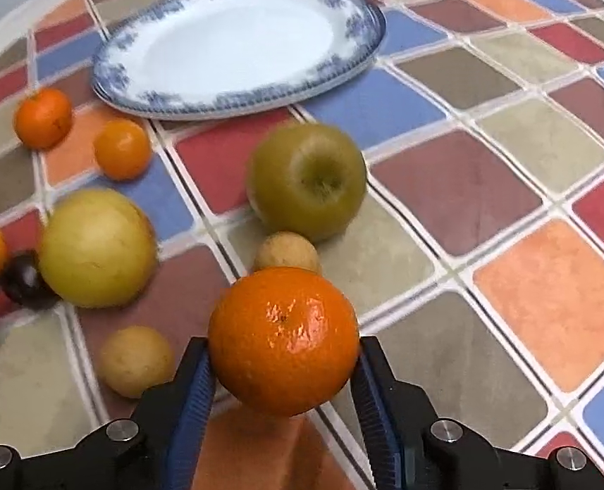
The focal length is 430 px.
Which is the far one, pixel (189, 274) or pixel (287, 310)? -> pixel (189, 274)
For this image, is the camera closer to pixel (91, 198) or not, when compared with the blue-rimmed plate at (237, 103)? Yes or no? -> Yes.
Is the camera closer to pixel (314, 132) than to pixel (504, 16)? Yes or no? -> Yes.
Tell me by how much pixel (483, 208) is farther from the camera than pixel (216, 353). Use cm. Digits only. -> 8.9
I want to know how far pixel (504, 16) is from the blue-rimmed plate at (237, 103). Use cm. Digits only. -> 26.5
